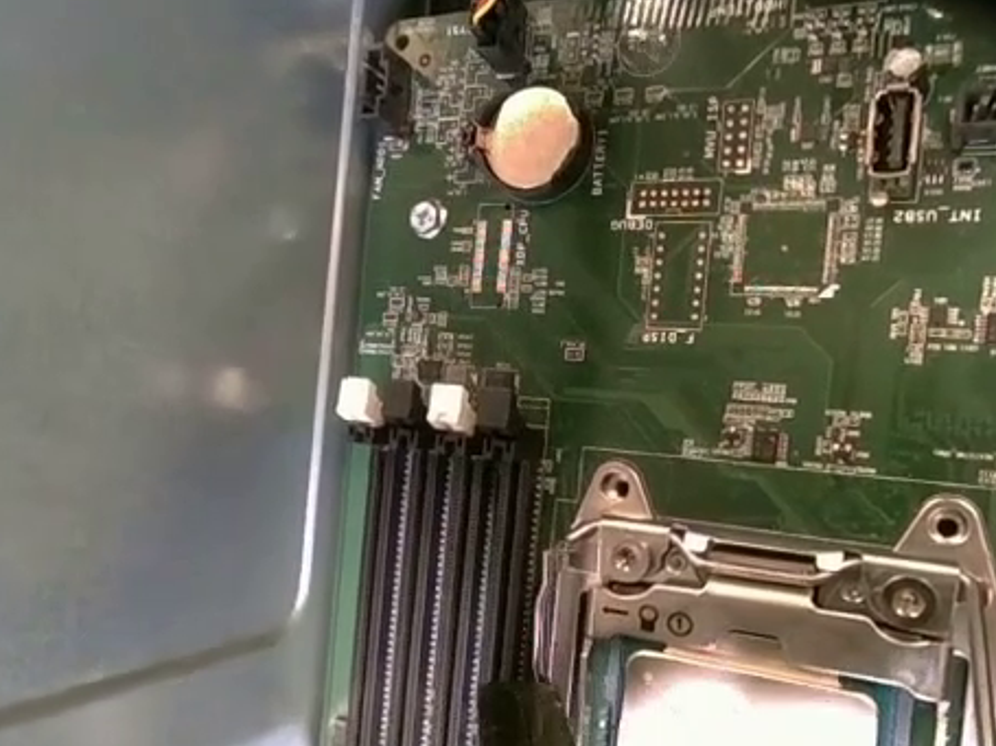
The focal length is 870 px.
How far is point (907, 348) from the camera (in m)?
0.142
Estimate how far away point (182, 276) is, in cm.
14.9
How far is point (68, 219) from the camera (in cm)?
12.7
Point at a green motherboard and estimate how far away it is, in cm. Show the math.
Location: (819, 348)
Endpoints: (658, 509), (959, 16)
Size in the image = sqrt((959 - 658)^2 + (509 - 16)^2) = 578 px
Actual size: about 9.5 cm
Depth = focal length * actual size / size in the image = 870 * 9.5 / 578 = 14.3 cm
